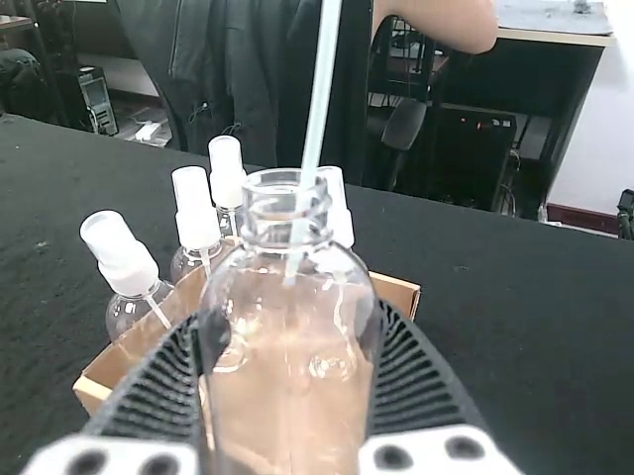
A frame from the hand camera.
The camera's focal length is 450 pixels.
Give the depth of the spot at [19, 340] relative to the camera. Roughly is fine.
Approx. 31 cm
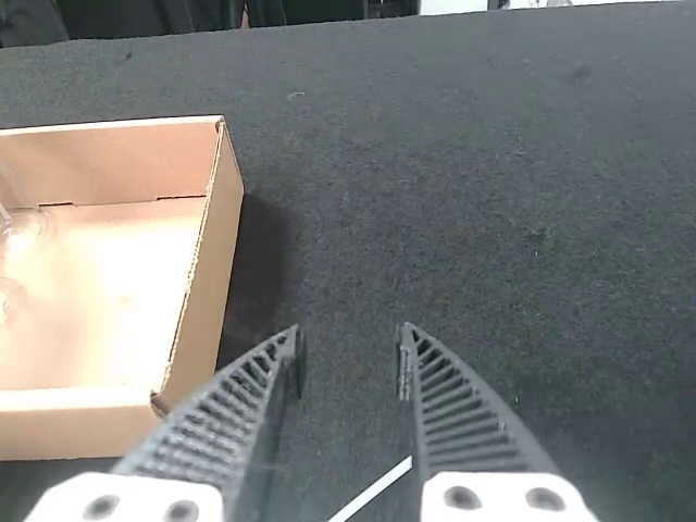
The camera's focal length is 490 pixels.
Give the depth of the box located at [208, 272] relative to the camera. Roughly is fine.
Approx. 25 cm
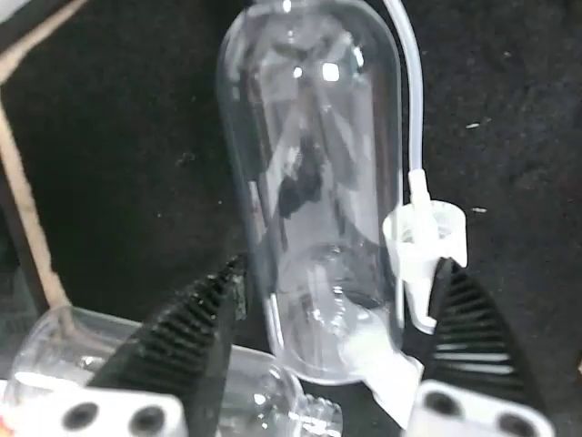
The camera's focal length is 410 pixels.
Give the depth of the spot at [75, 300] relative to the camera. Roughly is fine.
Approx. 15 cm
